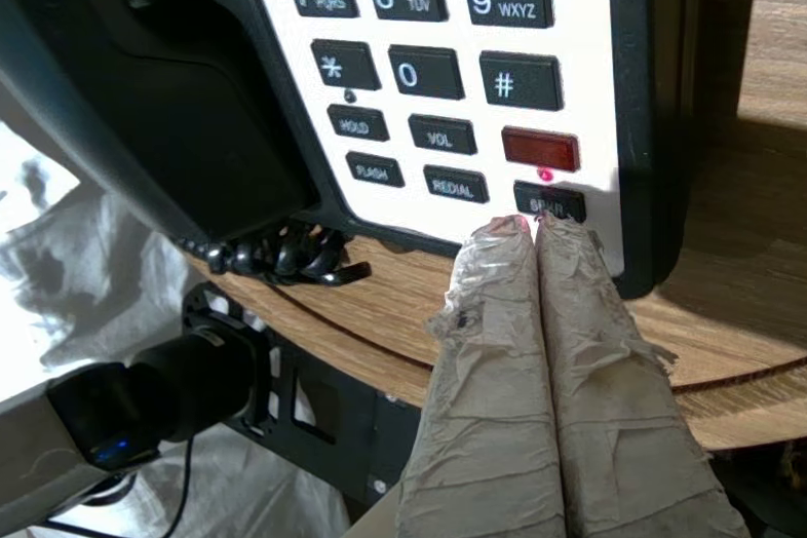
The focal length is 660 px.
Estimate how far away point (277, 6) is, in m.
0.133
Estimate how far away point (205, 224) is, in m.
0.164
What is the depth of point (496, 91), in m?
0.121
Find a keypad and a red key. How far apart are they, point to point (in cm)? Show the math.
Keypad: pixel (430, 69), depth ≈ 12.4 cm
Red key: pixel (541, 149), depth ≈ 12.5 cm
Offset in the image plane ≈ 2.6 cm
Depth offset = 12.5 − 12.4 = 0.1 cm
Straight-line distance = √(offset in the image plane² + depth offset²) = √(2.6² + 0.1²) = 2.6 cm
